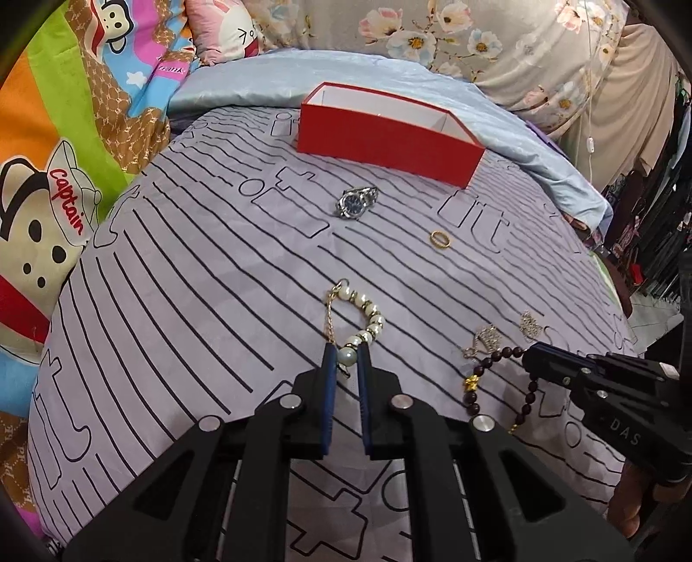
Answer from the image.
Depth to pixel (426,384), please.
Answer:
Pixel (426,384) appears at a camera distance of 6.1 inches.
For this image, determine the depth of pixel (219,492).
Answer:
The distance from the camera to pixel (219,492) comes out to 1.9 inches.
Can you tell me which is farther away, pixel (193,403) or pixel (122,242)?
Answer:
Comparing how far pixel (193,403) and pixel (122,242) are from the camera, the farther is pixel (122,242).
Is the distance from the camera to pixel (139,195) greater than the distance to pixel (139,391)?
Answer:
yes
